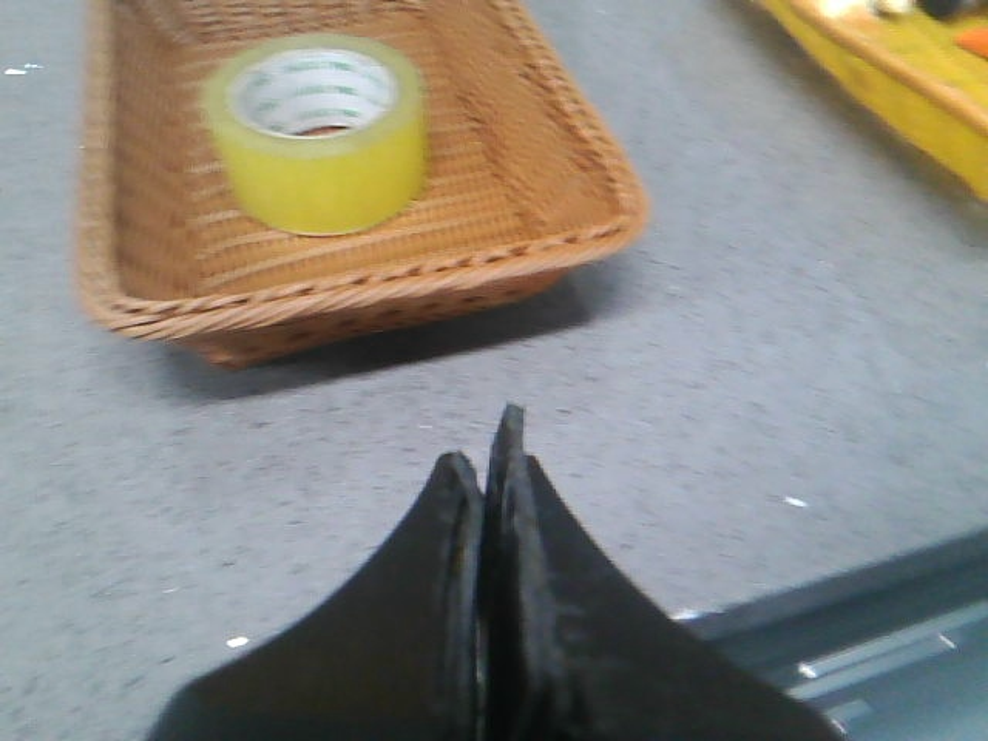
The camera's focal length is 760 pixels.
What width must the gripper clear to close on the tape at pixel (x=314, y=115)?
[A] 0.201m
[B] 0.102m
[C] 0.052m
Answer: [B]
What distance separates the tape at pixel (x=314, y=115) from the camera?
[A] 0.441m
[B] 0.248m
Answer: [A]
